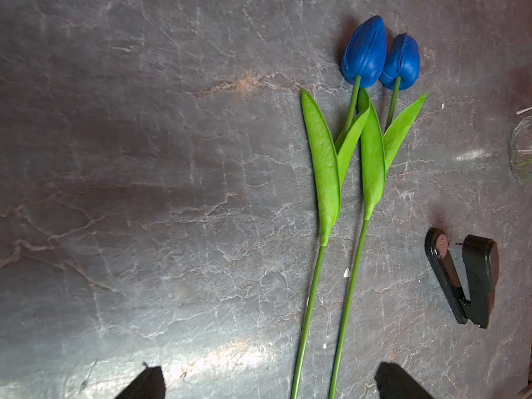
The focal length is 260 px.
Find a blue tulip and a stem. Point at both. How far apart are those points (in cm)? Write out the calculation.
Blue tulip: at (363, 60), depth ≈ 20.6 cm
Stem: at (363, 234), depth ≈ 24.3 cm
Difference in the image plane ≈ 13.0 cm
Depth difference = 24.3 - 20.6 = 3.7 cm
Distance = √(difference in the image plane² + depth difference²) = √(13.0² + 3.7²) = 13.5 cm
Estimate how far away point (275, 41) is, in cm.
18.8
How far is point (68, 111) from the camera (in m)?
0.128
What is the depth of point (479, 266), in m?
0.278
